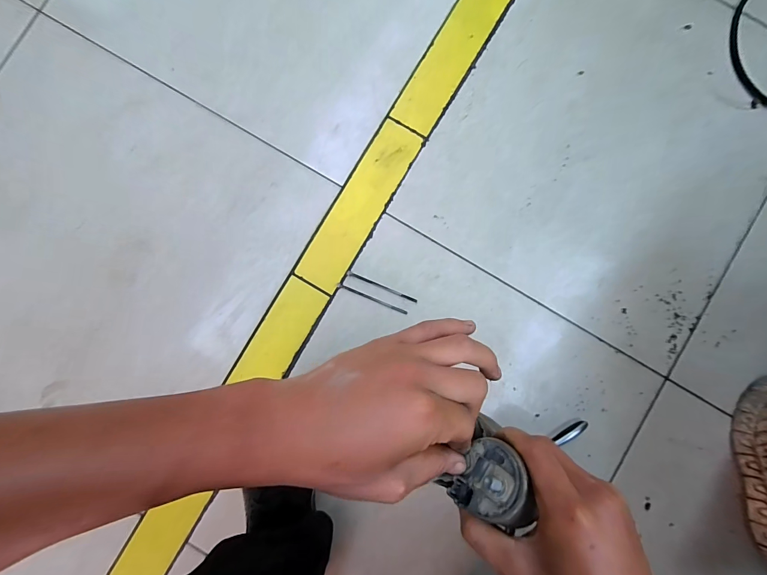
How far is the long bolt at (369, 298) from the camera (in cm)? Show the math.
Edge pixels: (339, 285), (407, 313)
Physical size ≈ 11.8 cm
Size in pixels = √((407 - 339)² + (313 - 285)²) = 74 px
Focal length ≈ 340 px
Distance from the camera = focal length × physical size / size in pixels = 340 × 11.8 / 74 = 54.2 cm
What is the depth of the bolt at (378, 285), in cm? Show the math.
Edge pixels: (348, 273), (417, 301)
Physical size ≈ 12.2 cm
Size in pixels = √((417 - 348)² + (301 - 273)²) = 74 px
Distance from the camera = focal length × physical size / size in pixels = 340 × 12.2 / 74 = 56.1 cm
